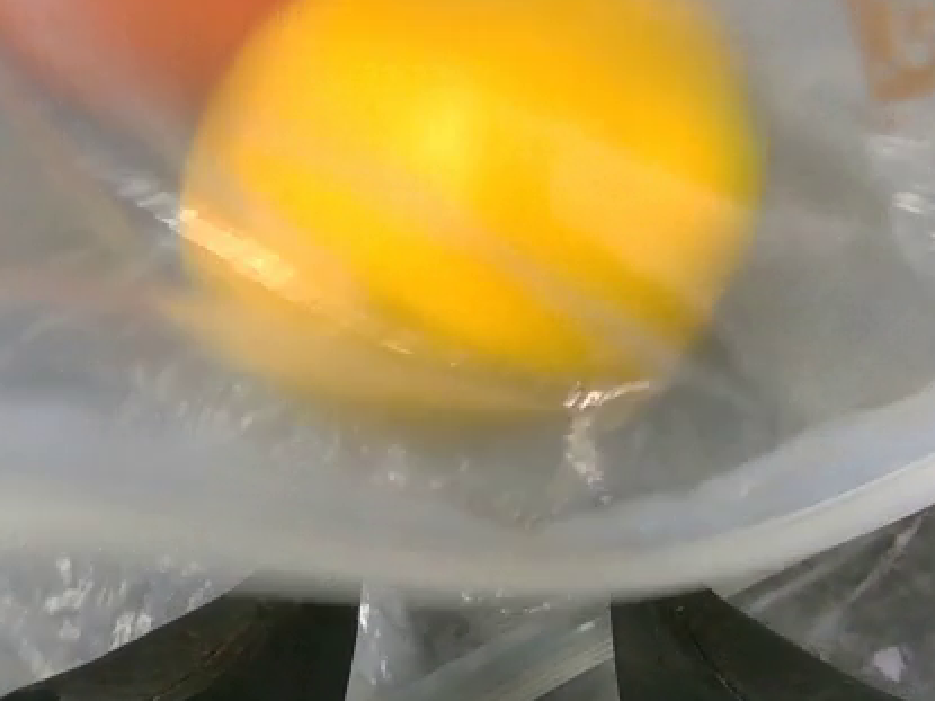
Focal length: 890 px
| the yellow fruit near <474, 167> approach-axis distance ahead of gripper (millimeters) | 37 |
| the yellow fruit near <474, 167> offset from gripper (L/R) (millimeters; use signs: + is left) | 1 |
